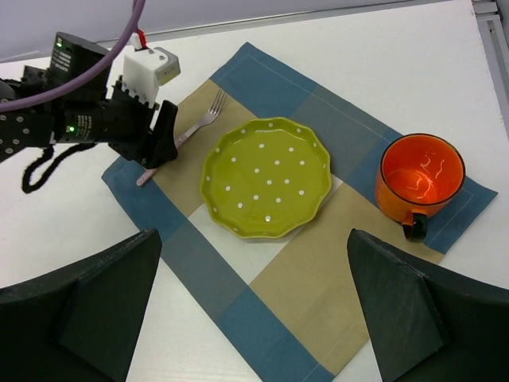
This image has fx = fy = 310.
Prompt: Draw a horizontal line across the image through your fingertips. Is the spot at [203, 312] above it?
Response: No.

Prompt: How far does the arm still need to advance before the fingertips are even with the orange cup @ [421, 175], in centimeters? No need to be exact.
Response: About 20 cm along the axis.

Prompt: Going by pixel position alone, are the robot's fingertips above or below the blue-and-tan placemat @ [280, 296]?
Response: In the photo, the robot's fingertips are above the blue-and-tan placemat @ [280, 296].

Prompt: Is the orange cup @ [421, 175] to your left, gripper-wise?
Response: no

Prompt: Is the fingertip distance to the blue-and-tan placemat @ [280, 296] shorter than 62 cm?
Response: yes

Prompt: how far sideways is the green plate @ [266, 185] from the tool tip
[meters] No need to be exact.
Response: Roughly 0.02 m right.

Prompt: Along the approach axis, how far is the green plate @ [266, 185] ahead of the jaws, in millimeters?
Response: That'd be 228 mm.

